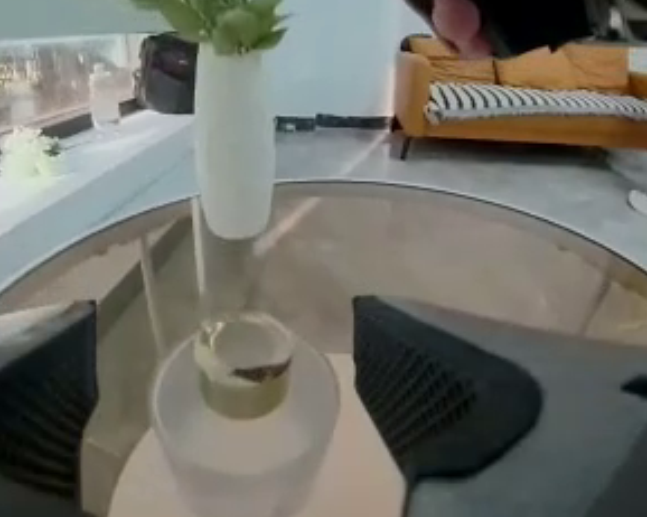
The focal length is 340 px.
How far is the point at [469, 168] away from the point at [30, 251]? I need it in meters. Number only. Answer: 1.866
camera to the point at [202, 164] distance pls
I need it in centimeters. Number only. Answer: 28.8
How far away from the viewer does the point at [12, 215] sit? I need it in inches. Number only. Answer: 15.6
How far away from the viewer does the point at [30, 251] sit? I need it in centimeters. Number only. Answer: 41.7
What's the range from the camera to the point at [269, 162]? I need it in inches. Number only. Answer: 12.0
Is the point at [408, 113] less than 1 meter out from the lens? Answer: no
